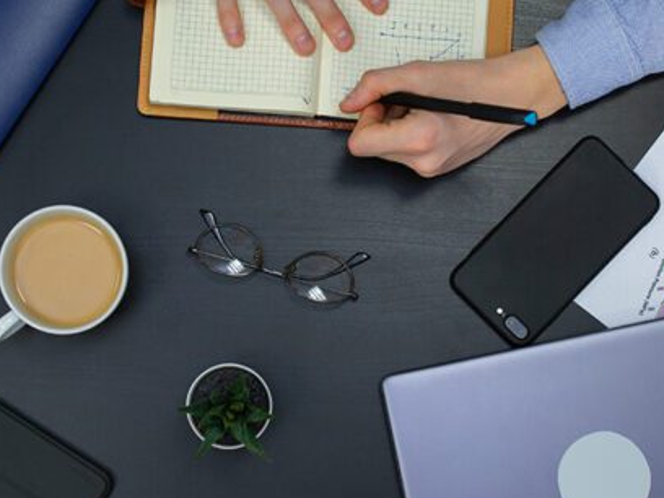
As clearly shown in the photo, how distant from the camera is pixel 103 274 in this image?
0.88 meters

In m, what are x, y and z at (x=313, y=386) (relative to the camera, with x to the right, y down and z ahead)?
(-0.02, 0.13, 0.92)

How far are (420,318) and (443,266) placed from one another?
0.06 meters

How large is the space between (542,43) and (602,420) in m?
0.37

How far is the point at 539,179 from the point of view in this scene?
3.07ft

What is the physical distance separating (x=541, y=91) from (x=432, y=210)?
157 mm

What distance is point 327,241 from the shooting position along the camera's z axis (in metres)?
0.92

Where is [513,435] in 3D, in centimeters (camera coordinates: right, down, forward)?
(17, 17, 86)

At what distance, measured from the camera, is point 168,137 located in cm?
92

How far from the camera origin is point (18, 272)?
0.86m

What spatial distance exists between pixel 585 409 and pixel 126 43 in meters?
0.56

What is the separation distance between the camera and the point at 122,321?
2.99 ft

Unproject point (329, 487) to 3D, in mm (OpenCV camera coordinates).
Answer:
(-2, 232, 910)

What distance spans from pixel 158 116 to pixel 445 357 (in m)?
0.37

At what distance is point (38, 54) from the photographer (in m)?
0.90

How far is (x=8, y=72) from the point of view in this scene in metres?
0.90

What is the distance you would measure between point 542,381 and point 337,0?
419 mm

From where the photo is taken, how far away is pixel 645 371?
87 centimetres
